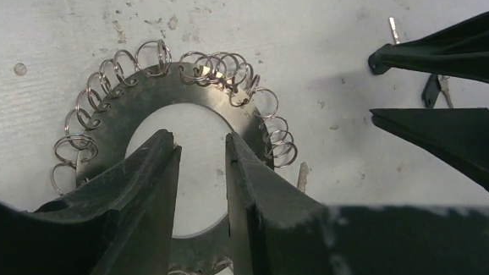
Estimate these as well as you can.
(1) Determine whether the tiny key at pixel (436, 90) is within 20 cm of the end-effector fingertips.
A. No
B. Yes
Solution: A
